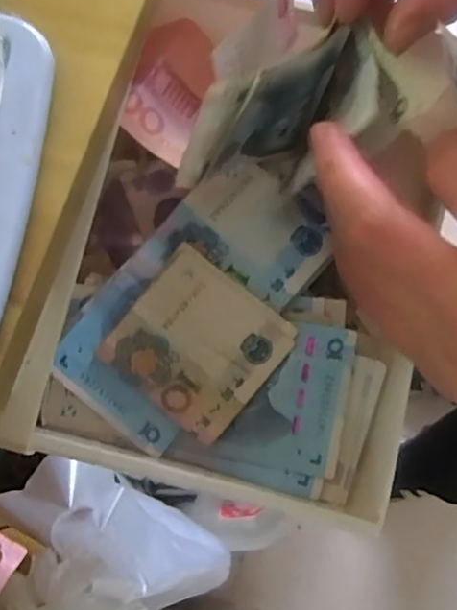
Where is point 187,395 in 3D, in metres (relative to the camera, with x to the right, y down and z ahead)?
(-0.019, 0.043, 0.284)

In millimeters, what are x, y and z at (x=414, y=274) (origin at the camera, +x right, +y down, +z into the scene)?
(61, -9, 209)

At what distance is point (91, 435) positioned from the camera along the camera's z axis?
0.289 m

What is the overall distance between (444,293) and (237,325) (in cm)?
10.8

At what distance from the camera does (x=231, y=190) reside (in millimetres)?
297

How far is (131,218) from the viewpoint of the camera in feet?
0.991

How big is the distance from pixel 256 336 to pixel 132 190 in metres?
0.094

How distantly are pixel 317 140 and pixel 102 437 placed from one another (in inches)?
6.49

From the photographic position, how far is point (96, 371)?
285mm

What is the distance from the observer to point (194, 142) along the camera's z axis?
25.5 centimetres

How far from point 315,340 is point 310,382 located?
20 mm

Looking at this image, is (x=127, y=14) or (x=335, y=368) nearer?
(x=127, y=14)

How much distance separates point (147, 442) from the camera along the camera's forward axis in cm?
28.4

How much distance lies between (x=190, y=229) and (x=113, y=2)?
109 millimetres

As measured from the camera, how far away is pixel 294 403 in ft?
0.939

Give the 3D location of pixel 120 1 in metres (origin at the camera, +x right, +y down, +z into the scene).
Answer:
(-0.036, -0.099, 0.208)

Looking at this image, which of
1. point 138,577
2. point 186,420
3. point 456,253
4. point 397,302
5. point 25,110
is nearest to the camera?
point 25,110

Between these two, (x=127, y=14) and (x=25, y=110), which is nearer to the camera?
(x=25, y=110)

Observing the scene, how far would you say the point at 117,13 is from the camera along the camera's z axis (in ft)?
0.677

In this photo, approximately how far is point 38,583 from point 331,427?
183mm

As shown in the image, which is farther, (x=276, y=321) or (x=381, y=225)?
(x=276, y=321)

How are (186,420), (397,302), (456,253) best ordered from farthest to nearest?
(186,420), (397,302), (456,253)

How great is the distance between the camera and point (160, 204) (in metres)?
0.302
